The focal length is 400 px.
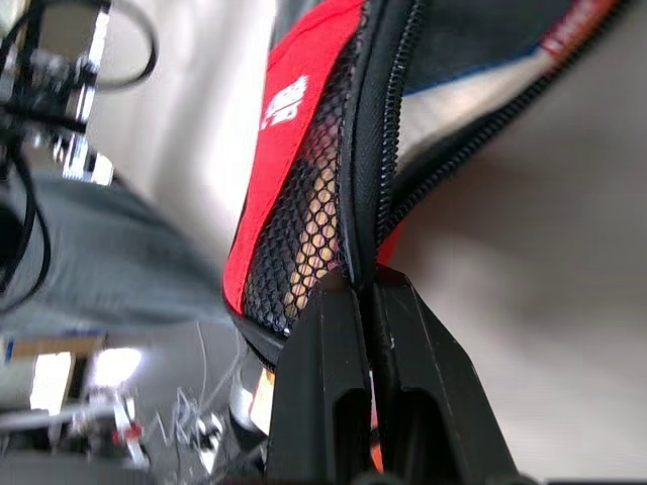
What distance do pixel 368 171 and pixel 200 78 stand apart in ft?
1.140

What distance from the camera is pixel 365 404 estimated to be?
61 mm

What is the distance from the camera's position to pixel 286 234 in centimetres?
12.0

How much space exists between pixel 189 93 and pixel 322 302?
0.379 metres

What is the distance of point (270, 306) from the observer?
0.119 meters

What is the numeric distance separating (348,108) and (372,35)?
0.056ft

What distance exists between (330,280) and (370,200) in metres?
0.019

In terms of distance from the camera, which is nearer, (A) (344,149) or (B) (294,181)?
(A) (344,149)

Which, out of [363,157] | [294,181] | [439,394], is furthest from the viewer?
[294,181]

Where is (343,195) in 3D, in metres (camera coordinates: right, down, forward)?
(0.005, -0.010, 0.088)

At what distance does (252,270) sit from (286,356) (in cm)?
6.8

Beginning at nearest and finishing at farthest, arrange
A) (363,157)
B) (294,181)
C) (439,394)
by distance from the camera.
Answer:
(439,394) < (363,157) < (294,181)

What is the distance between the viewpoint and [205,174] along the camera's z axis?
356 mm

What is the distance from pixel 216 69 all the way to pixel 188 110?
0.187ft

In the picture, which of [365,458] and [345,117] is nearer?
[365,458]

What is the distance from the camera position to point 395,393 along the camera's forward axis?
0.203 ft

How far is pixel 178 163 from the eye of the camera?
15.75 inches

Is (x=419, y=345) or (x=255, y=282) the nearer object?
(x=419, y=345)

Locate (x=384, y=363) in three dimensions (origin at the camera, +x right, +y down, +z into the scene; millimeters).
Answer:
(11, 20, 67)

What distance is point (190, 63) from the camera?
396 mm

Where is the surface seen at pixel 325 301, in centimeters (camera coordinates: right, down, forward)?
(0.1, 1.1, 7.5)

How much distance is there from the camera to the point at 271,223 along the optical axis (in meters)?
0.130

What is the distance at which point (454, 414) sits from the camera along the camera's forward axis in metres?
0.059
